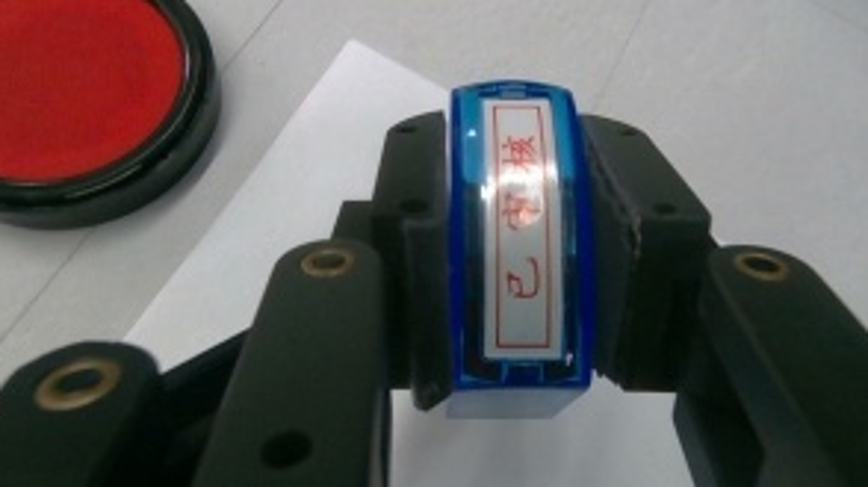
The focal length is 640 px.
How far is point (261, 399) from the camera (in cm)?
5.8
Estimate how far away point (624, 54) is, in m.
0.190
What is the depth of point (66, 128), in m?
0.143
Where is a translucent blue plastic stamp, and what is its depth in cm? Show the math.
Location: (521, 193)
Edges: (450, 247), (591, 247)
Span in pixels = 591 - 450 = 141 px
True span ≈ 2.0 cm
Distance = focal length × true span / span in pixels = 640 × 2.0 / 141 = 9.1 cm
